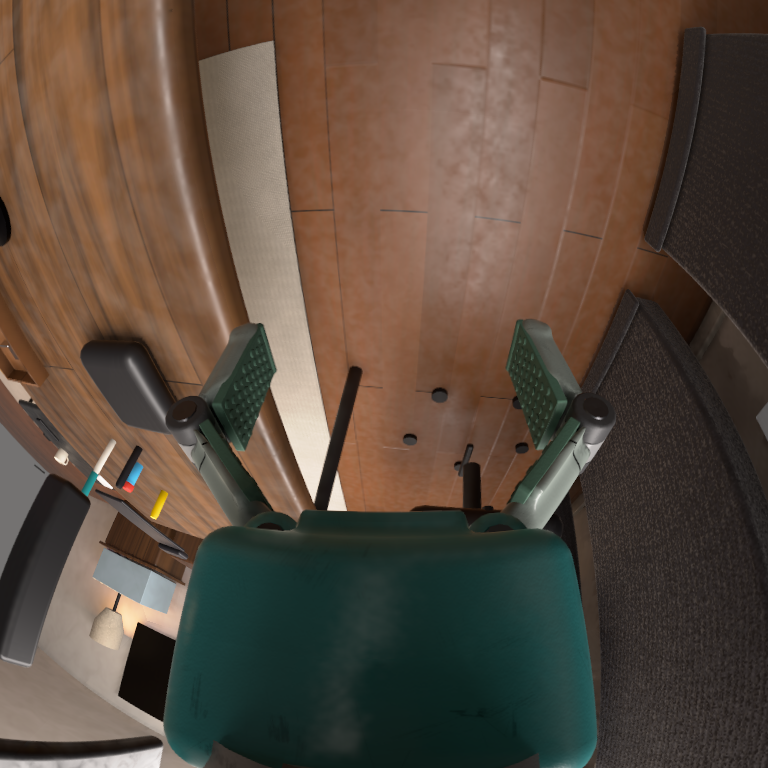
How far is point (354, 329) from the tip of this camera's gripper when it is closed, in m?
1.169

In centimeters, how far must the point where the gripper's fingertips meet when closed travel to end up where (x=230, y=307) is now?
23.1

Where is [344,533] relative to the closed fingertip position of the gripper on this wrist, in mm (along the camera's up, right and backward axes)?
(-43, -9, 77)

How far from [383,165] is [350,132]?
0.135m

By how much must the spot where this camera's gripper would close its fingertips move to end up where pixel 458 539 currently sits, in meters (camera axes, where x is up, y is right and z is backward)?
(-0.043, 0.011, 0.081)

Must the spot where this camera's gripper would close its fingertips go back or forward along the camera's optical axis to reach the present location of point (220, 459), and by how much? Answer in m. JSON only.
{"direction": "back", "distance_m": 0.052}

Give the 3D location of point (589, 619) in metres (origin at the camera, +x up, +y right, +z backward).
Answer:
(-1.381, 1.205, -1.479)

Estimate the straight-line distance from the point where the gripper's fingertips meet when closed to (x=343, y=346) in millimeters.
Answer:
1232

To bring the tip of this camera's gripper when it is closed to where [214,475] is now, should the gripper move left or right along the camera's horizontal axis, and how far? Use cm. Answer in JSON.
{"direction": "left", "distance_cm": 4.8}

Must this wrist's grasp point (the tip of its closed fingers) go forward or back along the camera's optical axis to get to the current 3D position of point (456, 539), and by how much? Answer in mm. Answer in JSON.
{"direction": "back", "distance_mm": 80}

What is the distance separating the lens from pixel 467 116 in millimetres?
715

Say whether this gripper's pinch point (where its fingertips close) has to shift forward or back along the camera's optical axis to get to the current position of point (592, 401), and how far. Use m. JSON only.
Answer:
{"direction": "back", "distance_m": 0.045}

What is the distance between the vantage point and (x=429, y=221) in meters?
0.955

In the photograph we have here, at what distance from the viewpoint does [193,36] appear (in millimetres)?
140

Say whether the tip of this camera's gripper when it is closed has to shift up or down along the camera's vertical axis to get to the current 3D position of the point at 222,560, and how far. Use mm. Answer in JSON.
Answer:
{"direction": "down", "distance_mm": 46}

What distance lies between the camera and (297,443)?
1882 millimetres

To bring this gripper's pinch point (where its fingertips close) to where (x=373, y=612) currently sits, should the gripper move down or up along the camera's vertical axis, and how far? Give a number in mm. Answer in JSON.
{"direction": "down", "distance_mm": 50}

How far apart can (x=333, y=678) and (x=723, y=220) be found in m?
0.998

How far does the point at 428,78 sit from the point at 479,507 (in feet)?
4.796

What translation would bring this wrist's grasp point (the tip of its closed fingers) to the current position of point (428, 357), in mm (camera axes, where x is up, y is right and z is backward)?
(86, 168, -1199)
